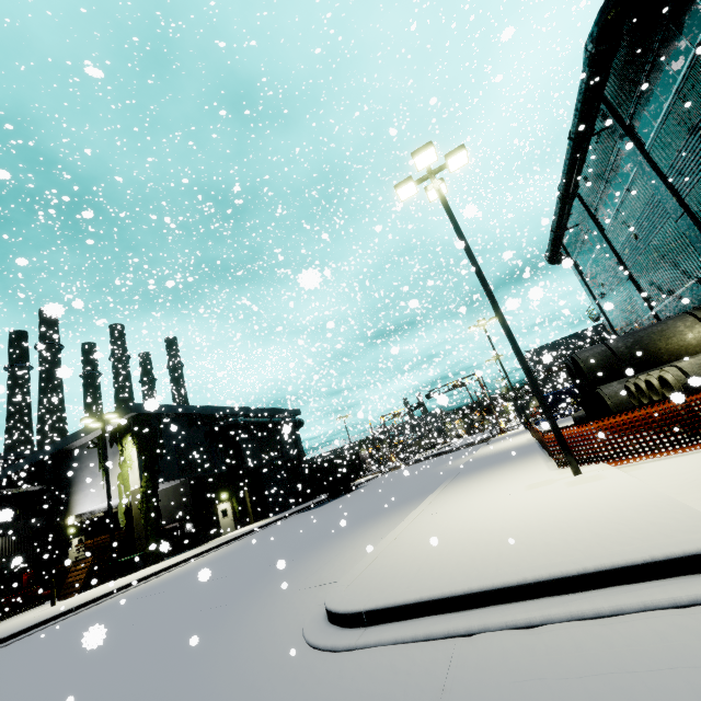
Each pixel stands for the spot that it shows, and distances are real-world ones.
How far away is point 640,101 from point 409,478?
1033 inches

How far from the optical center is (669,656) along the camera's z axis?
2656mm

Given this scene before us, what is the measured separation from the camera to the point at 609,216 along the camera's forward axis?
71.3 ft

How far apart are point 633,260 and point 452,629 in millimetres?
24813

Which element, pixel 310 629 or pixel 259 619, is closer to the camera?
pixel 310 629

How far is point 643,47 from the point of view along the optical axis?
13.4m

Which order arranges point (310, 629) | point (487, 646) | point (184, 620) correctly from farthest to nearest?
1. point (184, 620)
2. point (310, 629)
3. point (487, 646)

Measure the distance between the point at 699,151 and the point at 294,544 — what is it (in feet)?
70.6

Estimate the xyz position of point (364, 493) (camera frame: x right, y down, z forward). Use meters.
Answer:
(1.10, 11.44, 28.05)

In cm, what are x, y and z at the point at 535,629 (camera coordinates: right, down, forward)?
(187, 282, 355)

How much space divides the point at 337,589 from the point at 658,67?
67.0 ft

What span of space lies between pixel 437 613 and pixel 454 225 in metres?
9.89

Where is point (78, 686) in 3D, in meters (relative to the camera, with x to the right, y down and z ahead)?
(-4.80, 5.93, 6.19)

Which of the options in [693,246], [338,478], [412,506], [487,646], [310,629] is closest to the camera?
[487,646]

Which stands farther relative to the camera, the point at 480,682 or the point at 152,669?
the point at 152,669

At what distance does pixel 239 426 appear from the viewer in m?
32.7

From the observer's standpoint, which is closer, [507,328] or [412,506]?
[507,328]

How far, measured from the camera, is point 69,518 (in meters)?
28.2

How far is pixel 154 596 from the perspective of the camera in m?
12.7

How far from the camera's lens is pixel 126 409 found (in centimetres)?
2472

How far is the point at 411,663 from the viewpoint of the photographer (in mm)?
3648

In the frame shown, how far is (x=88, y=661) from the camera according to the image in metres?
7.48

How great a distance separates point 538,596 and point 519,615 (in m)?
0.39
